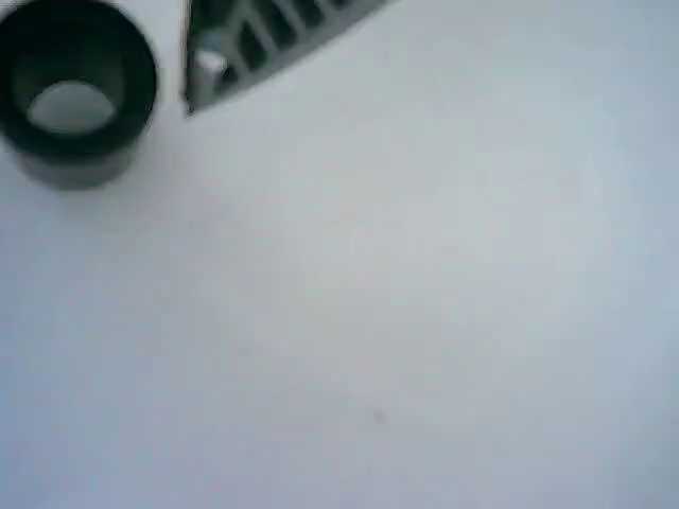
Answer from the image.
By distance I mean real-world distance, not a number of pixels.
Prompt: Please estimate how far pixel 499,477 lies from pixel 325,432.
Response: About 6.6 cm.

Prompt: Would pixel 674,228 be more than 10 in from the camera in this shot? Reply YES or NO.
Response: NO.

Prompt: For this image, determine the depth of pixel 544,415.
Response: About 17.8 cm.

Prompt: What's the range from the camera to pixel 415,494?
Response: About 17.9 cm.

